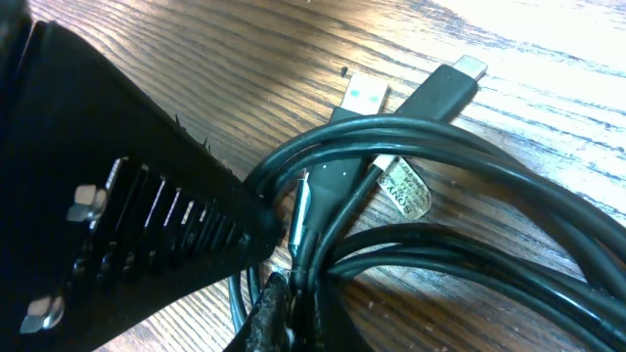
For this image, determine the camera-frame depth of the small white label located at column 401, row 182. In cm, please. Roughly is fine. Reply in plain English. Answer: 9 cm, roughly.
